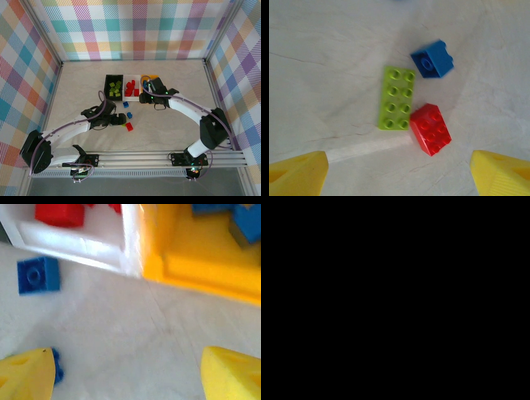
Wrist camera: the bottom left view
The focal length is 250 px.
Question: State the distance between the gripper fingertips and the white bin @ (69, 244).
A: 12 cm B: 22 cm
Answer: A: 12 cm

